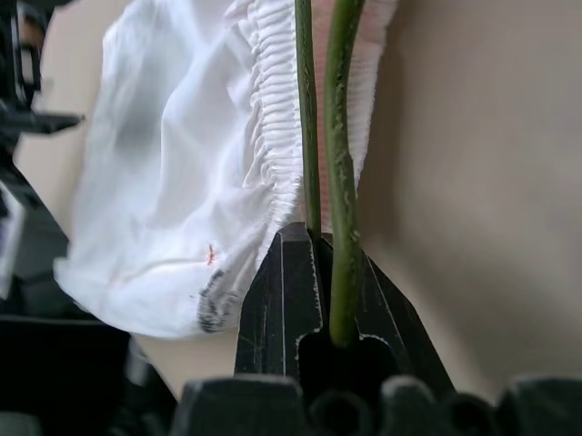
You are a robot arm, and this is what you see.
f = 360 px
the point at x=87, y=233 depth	28.9 centimeters
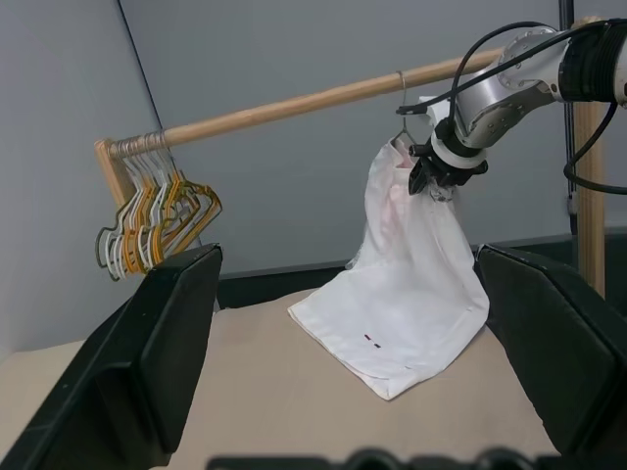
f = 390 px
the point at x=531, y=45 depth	33.3 centimeters
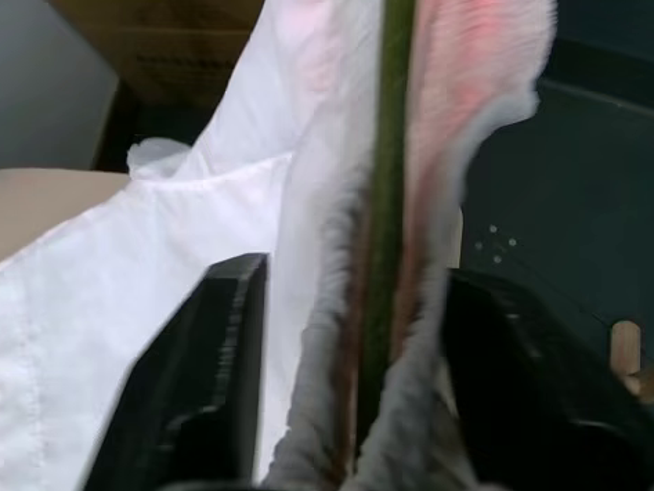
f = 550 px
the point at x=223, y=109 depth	27.9 centimeters
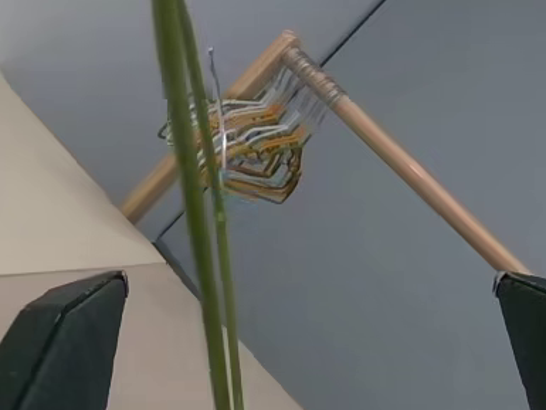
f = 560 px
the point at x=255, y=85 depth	75.5 centimeters
